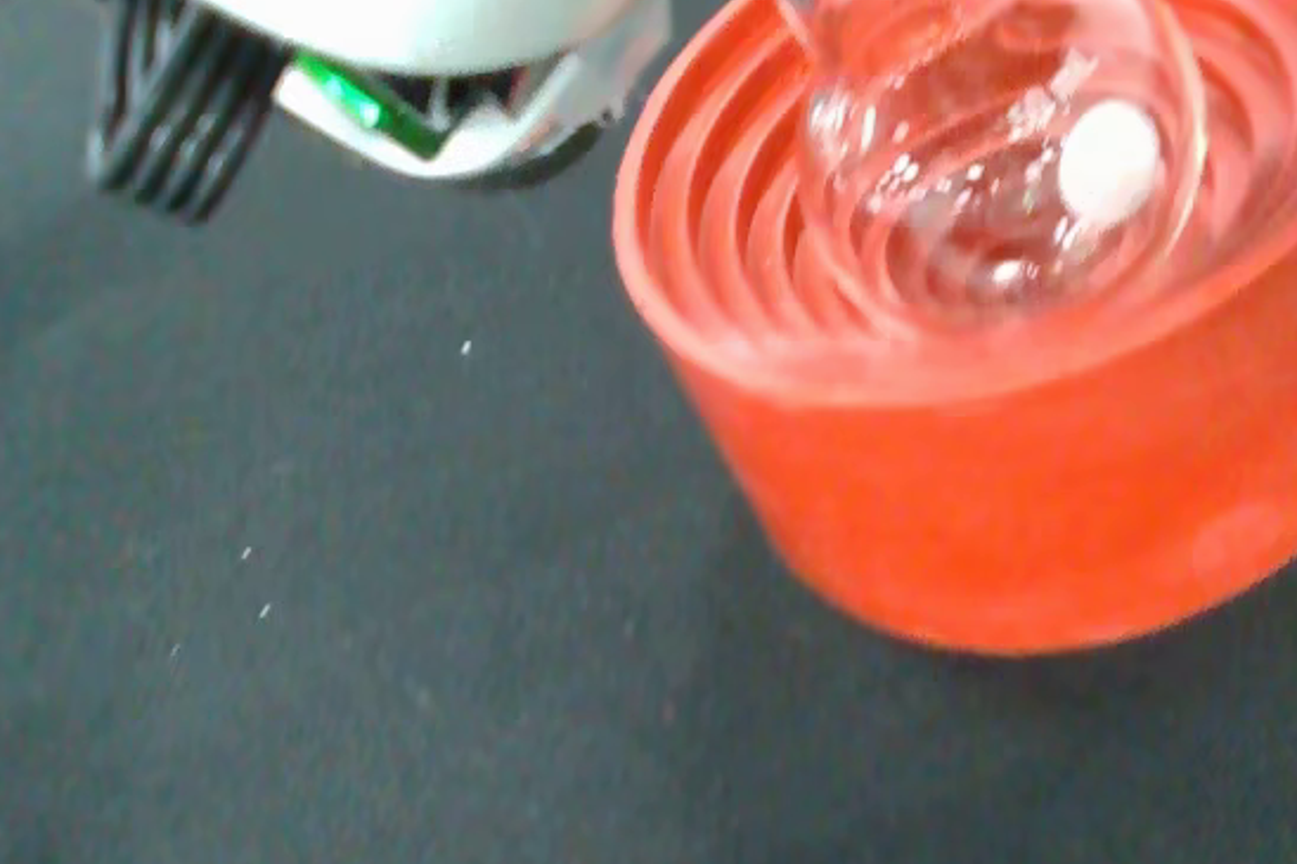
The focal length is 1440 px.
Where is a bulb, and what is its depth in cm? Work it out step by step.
Position in the image: (1004, 150)
Edge pixels: (801, 143), (1203, 143)
Size in the image = 1203 - 801 = 402 px
Physical size ≈ 4.7 cm
Distance from the camera = focal length * physical size / size in the image = 1440 * 4.7 / 402 = 16.8 cm
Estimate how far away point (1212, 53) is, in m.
0.176
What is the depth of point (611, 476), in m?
0.229
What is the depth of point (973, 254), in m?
0.166
